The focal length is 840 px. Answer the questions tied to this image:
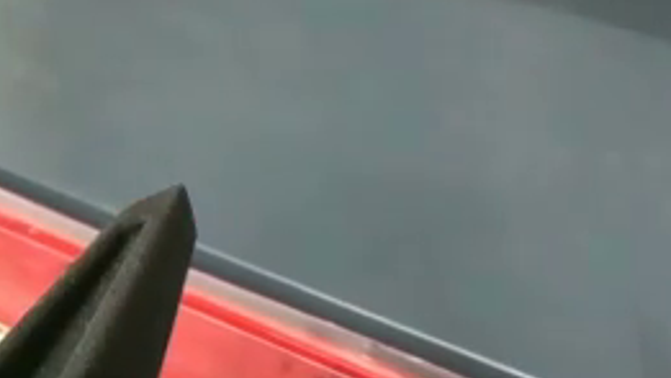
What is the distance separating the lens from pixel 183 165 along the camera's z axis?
247mm

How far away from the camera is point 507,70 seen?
10.07 inches

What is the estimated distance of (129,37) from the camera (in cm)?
28.4

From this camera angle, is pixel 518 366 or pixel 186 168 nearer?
pixel 518 366

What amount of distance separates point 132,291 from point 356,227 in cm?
12.5

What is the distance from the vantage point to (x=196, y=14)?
0.288m

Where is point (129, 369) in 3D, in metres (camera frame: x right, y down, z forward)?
(-0.024, 0.021, 0.103)

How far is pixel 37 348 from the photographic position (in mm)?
94

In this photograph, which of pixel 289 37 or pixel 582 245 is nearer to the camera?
pixel 582 245

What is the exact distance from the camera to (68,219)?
24.3 cm

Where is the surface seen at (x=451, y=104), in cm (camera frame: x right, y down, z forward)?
(3.5, -2.5, 25.0)

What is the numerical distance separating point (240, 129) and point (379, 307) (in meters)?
0.074

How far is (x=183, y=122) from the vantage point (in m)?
0.258

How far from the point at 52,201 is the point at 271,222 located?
63mm

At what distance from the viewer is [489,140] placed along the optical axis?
0.786 feet

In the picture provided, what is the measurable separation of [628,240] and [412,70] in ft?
0.285

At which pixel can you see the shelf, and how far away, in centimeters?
(492, 117), 24.4 centimeters
